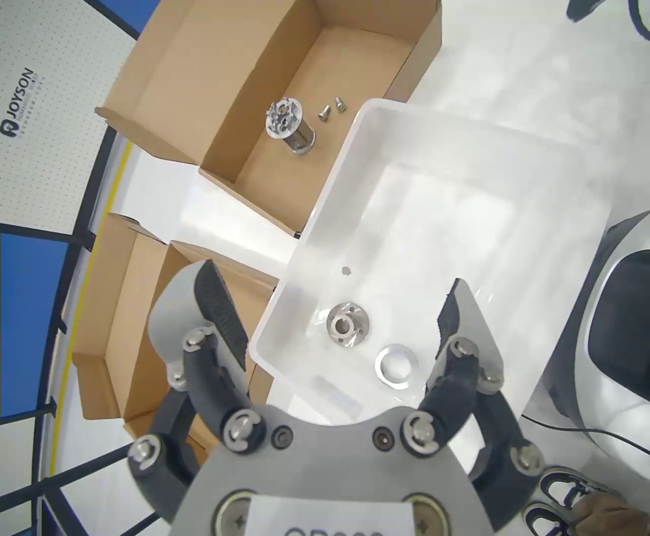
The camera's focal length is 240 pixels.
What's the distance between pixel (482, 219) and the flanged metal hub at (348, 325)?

approx. 20.0cm

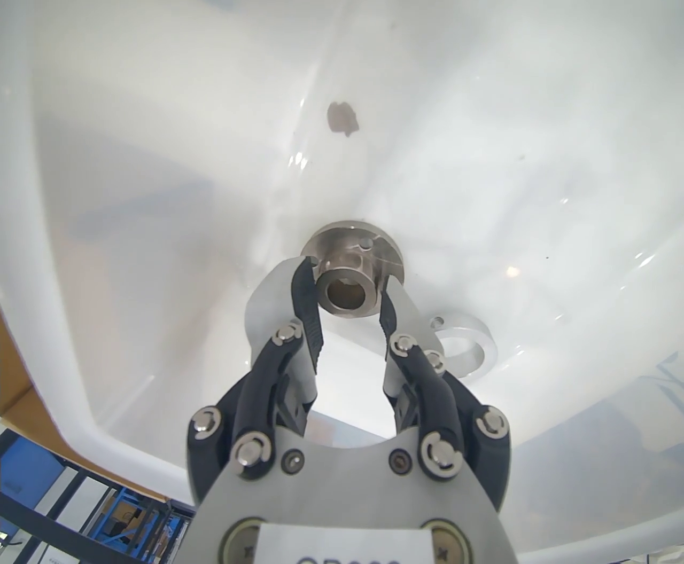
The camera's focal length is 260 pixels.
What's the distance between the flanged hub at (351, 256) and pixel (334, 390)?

approx. 12.7cm

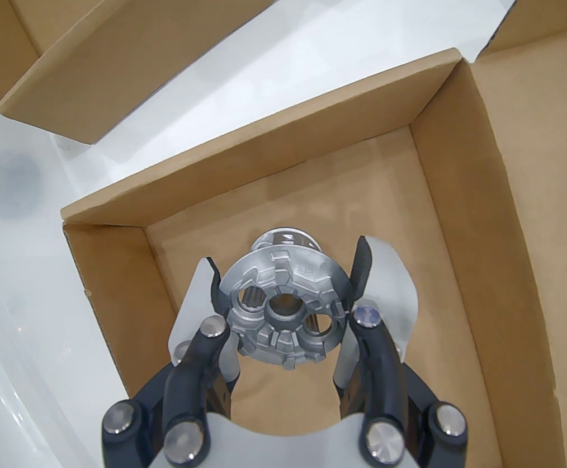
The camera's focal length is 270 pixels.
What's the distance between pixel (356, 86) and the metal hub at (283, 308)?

approx. 10.0cm

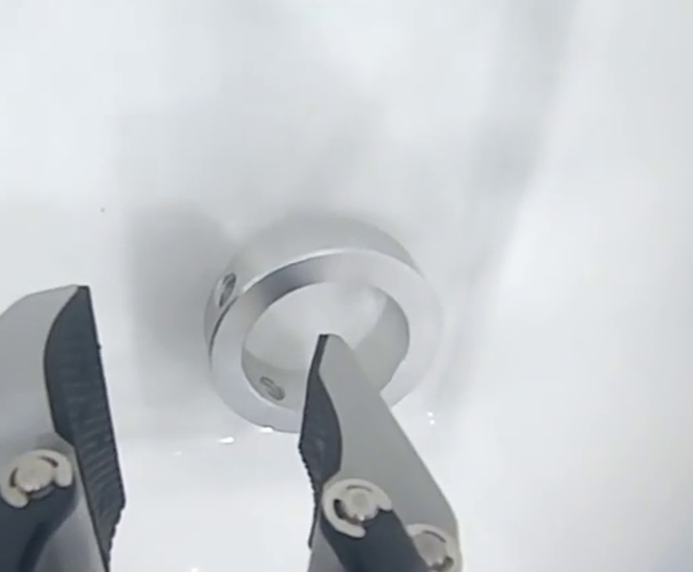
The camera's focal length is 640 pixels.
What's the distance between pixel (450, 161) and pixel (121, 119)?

approx. 6.8cm

